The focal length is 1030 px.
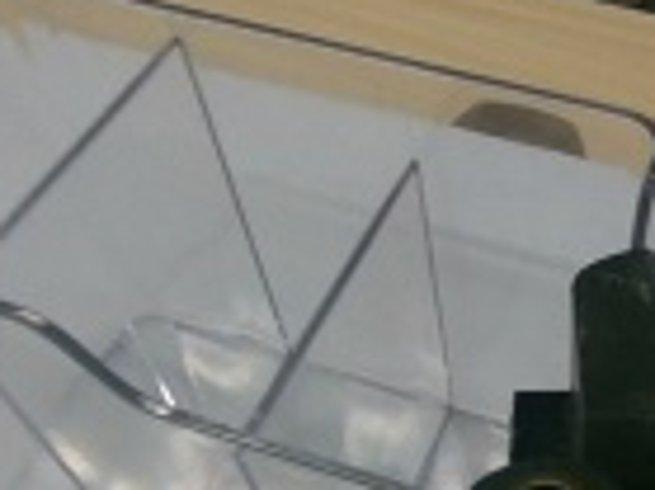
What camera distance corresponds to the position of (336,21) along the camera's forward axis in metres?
0.374

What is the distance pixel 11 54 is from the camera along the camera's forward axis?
20.1 cm

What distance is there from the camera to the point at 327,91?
0.579 feet

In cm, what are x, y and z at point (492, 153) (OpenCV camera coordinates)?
(2.7, -1.5, 16.6)

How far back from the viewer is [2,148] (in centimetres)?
20.2

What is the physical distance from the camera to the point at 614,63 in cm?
34.0

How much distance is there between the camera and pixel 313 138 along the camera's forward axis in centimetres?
18.6

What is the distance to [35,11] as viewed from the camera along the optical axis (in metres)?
0.195

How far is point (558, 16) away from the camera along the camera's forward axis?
0.360 metres

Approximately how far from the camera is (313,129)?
0.185 meters
